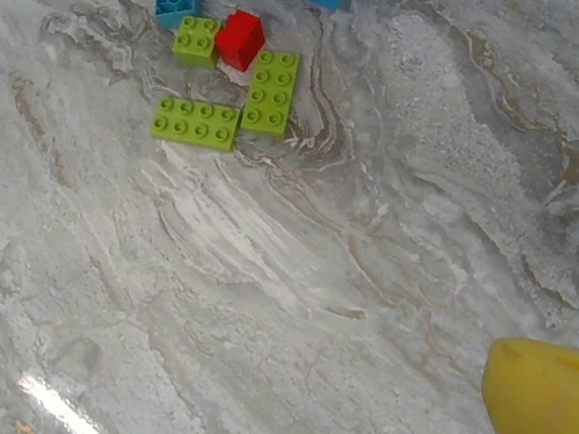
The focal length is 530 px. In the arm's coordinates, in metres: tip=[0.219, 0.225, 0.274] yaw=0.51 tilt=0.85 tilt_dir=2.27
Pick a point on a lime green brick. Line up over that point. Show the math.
Lime green brick: at (194, 46)
Going straight down, the gripper lands at: (312, 377)
Offset right in the picture: about -0.067 m
Offset up in the picture: about 0.235 m
Picture right, in the arm's axes = (cos(yaw), sin(yaw)) = (cos(0.51), sin(0.51)) = (0.873, 0.488)
Picture up, in the arm's axes = (-sin(yaw), cos(yaw)) = (-0.488, 0.873)
Move = offset right * picture right + offset up * picture up = -0.067 * (0.873, 0.488) + 0.235 * (-0.488, 0.873) = (-0.173, 0.172) m
Goal = tip + move = (0.219, 0.225) + (-0.173, 0.172) = (0.046, 0.397) m
Length of the move = sqrt((-0.173)^2 + 0.172^2) = 0.244 m
Lined up before the move (within 0.02 m)? 0.244 >= 0.02, so no
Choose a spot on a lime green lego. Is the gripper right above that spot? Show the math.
Lime green lego: at (275, 67)
Going straight down, the gripper lands at: (312, 377)
Offset right in the picture: about -0.008 m
Offset up in the picture: about 0.214 m
Picture right, in the arm's axes = (cos(yaw), sin(yaw)) = (cos(0.51), sin(0.51)) = (0.873, 0.488)
Picture up, in the arm's axes = (-sin(yaw), cos(yaw)) = (-0.488, 0.873)
Move = offset right * picture right + offset up * picture up = -0.008 * (0.873, 0.488) + 0.214 * (-0.488, 0.873) = (-0.111, 0.183) m
Goal = tip + move = (0.219, 0.225) + (-0.111, 0.183) = (0.108, 0.408) m
Length of the move = sqrt((-0.111)^2 + 0.183^2) = 0.214 m
Lined up (within 0.02 m)? 0.214 >= 0.02, so no
